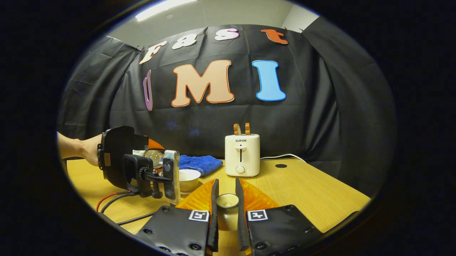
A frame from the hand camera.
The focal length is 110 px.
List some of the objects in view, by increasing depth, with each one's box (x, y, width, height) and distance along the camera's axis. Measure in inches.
white bowl: [179, 169, 22, 22]; 9.6 in
white toaster: [225, 134, 35, 43]; 14.6 in
blue towel: [179, 155, 44, 22]; 16.3 in
colorful letter cutout: [252, 60, 34, 41]; 21.5 in
colorful letter cutout: [171, 60, 63, 47]; 22.4 in
colorful letter cutout: [143, 70, 9, 41]; 23.1 in

